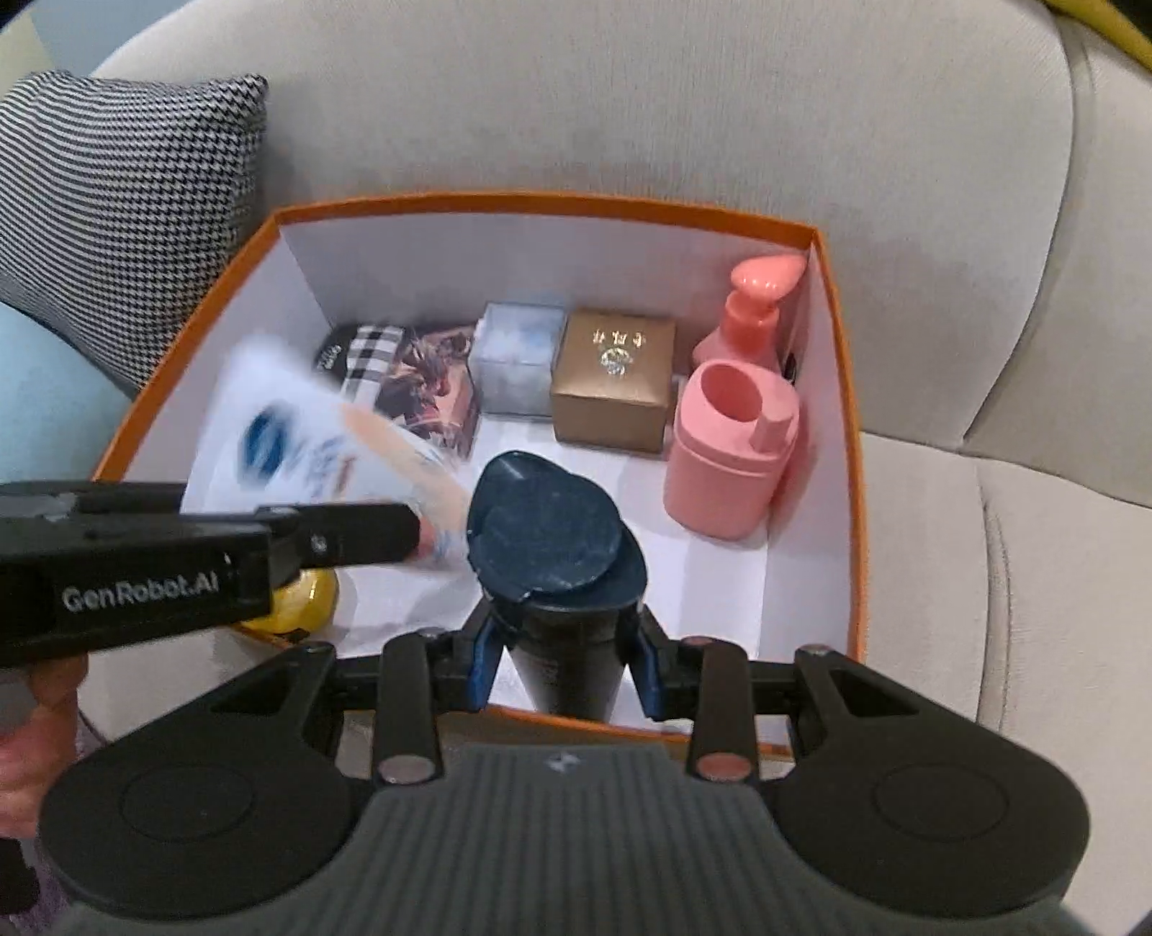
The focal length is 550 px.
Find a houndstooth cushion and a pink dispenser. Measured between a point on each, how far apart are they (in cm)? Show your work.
Houndstooth cushion: at (153, 232), depth ≈ 22.5 cm
Pink dispenser: at (738, 417), depth ≈ 22.6 cm
Offset across the image ≈ 34.6 cm
Depth offset = 22.6 - 22.5 = 0.1 cm
Total distance = √(offset across the image² + depth offset²) = √(34.6² + 0.1²) = 34.6 cm
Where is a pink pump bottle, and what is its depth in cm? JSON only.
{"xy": [746, 336], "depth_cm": 22.8}
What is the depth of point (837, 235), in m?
0.231
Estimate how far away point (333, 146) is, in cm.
25.9
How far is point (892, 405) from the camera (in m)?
0.299
